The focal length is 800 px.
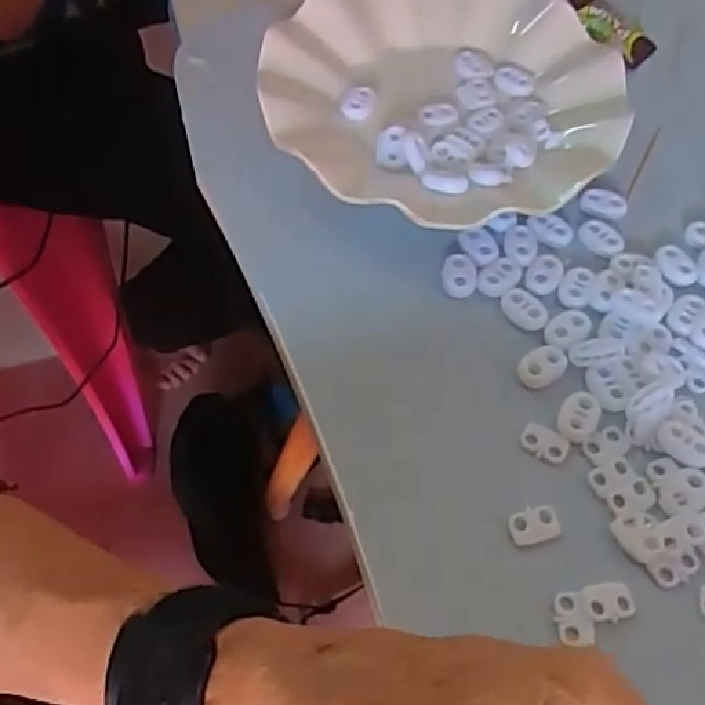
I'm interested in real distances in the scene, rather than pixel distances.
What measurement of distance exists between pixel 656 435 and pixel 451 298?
4.02 inches

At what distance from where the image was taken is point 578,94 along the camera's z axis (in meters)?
0.397

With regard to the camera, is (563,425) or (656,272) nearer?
(563,425)

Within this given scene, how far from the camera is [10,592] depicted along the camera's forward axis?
248 millimetres

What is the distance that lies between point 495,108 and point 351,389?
6.32 inches

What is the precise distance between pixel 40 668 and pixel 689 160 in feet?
1.164

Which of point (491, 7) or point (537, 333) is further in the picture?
point (491, 7)

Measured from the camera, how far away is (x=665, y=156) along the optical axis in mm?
394

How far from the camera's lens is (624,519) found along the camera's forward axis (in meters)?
0.290

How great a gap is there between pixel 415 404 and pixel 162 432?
0.872 meters

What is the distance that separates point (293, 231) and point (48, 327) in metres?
0.556

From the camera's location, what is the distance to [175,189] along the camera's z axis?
2.863ft

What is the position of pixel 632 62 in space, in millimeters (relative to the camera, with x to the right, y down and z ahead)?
(154, -159, 430)

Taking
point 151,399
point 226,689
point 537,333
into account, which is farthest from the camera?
point 151,399

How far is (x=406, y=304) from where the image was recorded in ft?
1.164

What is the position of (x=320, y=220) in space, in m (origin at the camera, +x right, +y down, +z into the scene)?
(-0.014, -0.061, 0.366)

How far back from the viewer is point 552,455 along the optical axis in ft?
1.004

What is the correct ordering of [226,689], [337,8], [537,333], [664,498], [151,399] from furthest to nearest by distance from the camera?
[151,399] > [337,8] > [537,333] > [664,498] > [226,689]

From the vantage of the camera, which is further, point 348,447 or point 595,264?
point 348,447

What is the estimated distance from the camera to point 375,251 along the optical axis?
0.354m

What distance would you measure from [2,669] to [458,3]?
0.381 m

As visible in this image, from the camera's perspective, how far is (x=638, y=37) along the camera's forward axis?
0.437 m

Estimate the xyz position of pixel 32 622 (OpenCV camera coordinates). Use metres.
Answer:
(-0.094, 0.080, 0.244)
